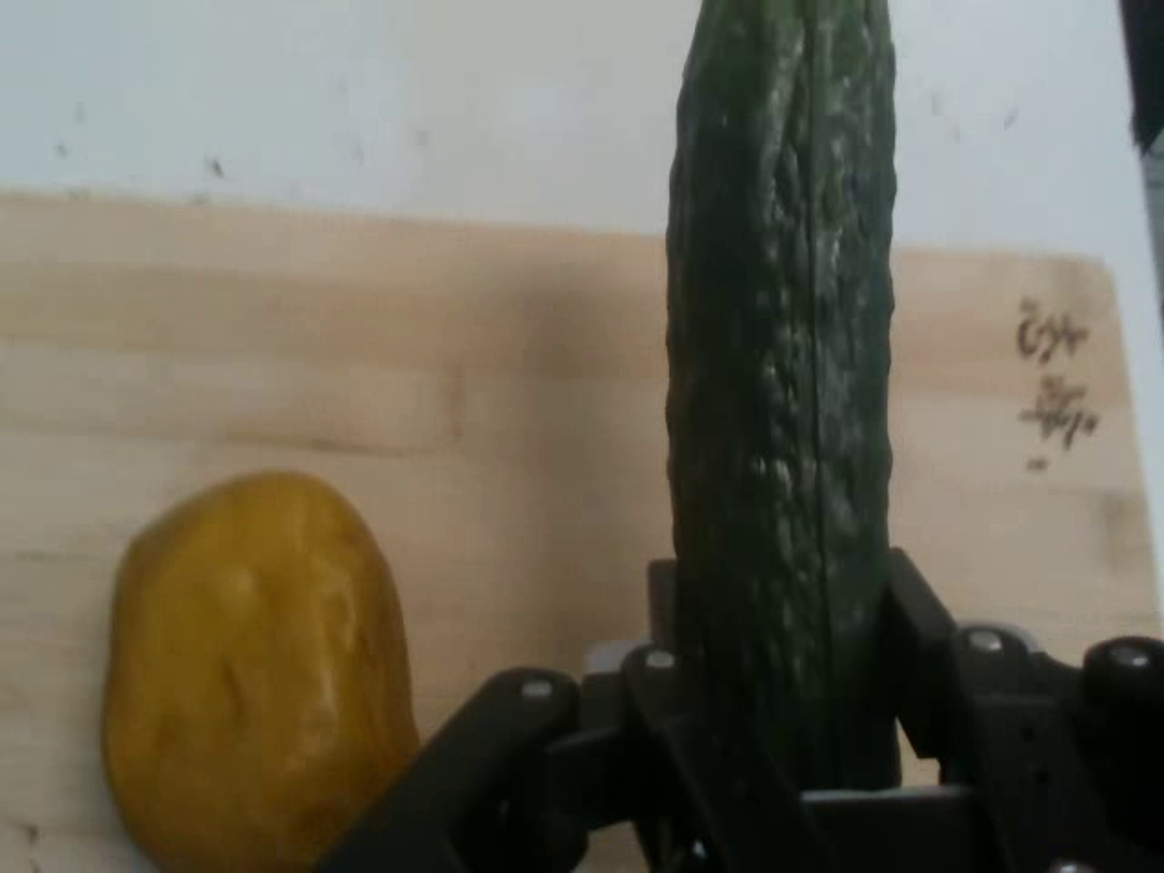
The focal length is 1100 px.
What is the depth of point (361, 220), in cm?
30.2
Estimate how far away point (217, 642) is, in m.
0.211
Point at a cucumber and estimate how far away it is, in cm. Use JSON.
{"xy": [782, 417], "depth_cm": 15.1}
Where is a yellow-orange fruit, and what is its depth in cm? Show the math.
Pixel: (255, 662)
Edges: (106, 672), (410, 672)
Apparent span = 410 − 106 = 304 px
Actual span ≈ 5.9 cm
Depth = focal length × actual span / apparent span = 1100 × 5.9 / 304 = 21.3 cm
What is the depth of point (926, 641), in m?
0.142
